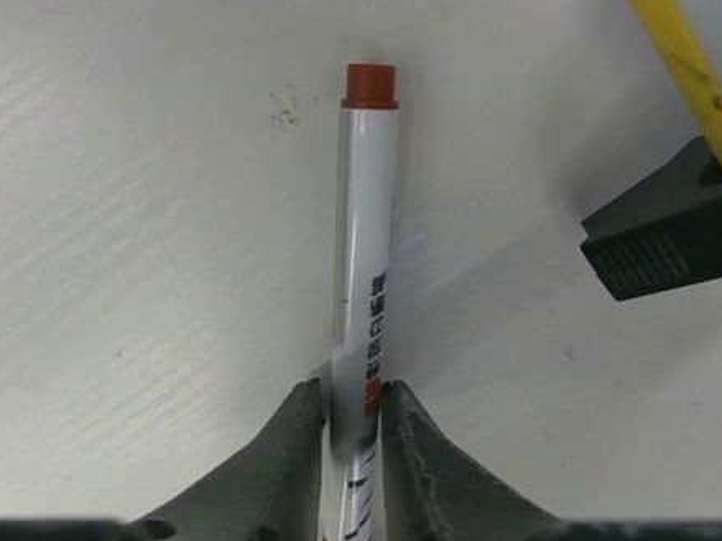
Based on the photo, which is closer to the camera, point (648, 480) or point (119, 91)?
point (119, 91)

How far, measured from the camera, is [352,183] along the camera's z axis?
130 millimetres

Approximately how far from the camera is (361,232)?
0.433 feet

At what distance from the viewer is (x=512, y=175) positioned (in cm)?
14.0

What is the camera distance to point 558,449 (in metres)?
0.157

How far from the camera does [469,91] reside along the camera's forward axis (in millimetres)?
135

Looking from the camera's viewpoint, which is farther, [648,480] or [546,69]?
[648,480]

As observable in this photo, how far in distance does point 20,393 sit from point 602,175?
4.99 inches

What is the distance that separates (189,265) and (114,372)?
29mm

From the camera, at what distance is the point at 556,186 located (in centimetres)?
14.1

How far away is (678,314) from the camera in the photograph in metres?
0.150

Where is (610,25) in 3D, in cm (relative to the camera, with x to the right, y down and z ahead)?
(4.6, -4.5, 13.4)

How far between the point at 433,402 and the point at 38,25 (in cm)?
10.5

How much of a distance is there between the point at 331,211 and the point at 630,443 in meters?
0.085

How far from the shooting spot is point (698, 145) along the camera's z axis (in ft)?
0.442

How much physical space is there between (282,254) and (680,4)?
0.087 meters

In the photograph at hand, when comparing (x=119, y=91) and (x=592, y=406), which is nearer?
(x=119, y=91)

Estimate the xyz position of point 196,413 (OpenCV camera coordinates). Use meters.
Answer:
(-0.035, 0.031, 0.150)

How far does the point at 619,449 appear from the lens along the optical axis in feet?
0.519

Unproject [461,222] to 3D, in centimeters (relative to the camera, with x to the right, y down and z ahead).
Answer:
(2.0, -0.9, 14.2)

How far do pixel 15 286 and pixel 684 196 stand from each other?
12.4 cm
